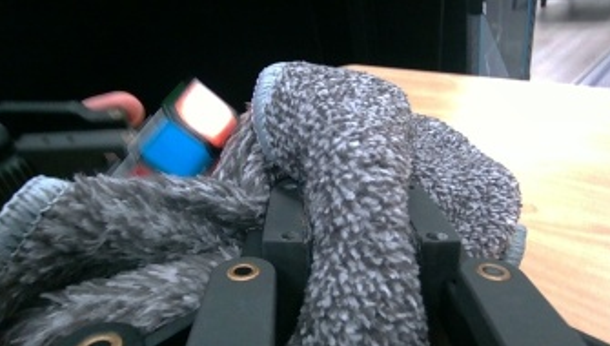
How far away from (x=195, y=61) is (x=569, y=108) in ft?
3.134

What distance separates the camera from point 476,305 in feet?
0.206

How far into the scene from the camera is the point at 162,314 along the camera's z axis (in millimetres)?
85

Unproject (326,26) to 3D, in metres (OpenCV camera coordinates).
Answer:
(0.080, -0.530, 1.446)

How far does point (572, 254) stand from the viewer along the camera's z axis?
248 mm

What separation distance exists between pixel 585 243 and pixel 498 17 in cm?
166.3

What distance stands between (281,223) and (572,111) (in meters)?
0.435

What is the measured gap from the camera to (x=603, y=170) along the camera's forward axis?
31.3cm

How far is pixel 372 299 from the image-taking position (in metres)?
0.067

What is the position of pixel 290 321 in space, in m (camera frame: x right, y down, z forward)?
(-0.003, 0.029, 0.075)

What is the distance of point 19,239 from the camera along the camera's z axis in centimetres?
8.5

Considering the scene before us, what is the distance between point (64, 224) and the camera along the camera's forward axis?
0.089 meters

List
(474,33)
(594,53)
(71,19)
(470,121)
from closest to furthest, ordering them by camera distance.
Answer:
(470,121) < (71,19) < (474,33) < (594,53)

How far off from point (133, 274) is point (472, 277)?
0.245 feet

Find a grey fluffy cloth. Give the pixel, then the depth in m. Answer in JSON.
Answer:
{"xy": [355, 193], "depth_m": 0.076}

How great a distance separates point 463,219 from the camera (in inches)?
3.95

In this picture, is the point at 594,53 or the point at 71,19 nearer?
the point at 71,19

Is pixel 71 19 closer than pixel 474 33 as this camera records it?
Yes

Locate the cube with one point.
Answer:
[188, 121]
